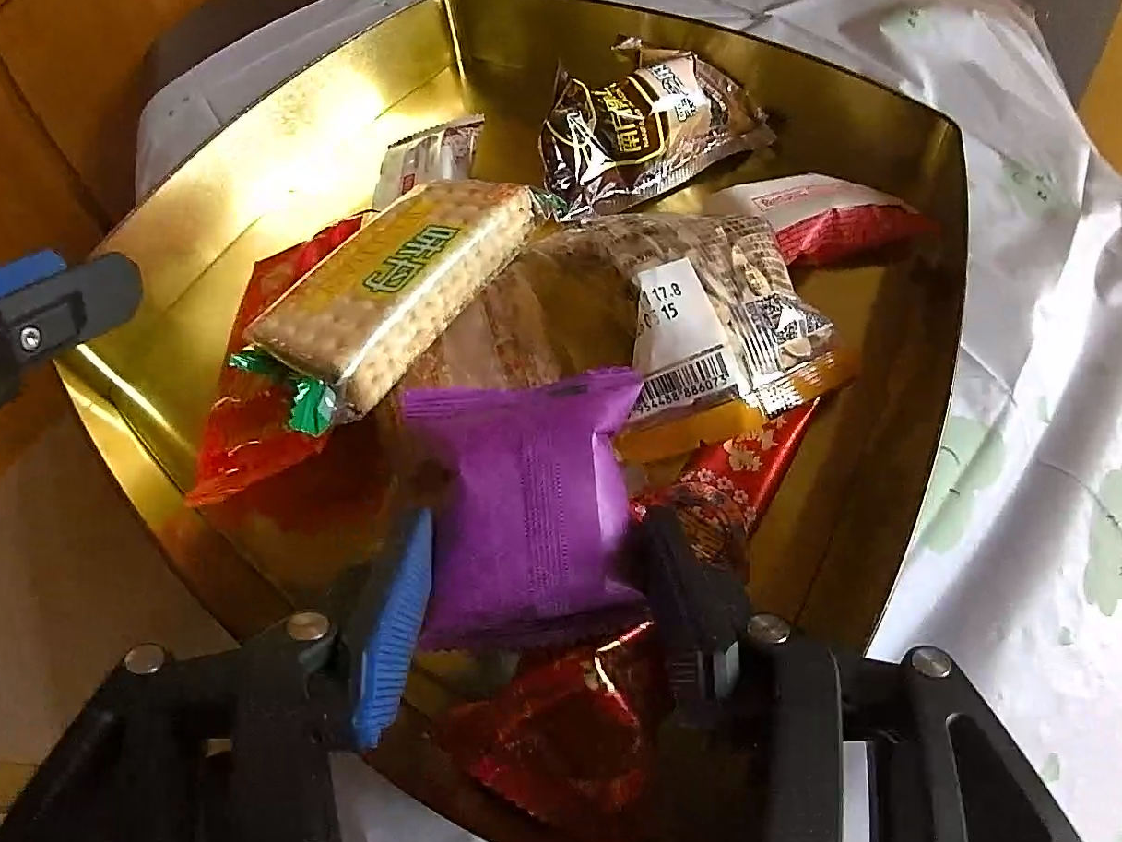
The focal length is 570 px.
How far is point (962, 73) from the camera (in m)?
0.271
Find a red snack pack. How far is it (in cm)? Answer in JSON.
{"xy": [823, 218], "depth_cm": 17.7}
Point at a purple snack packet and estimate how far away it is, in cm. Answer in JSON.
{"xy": [531, 522], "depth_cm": 10.9}
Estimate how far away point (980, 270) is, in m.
0.185
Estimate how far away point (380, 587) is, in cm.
8.6
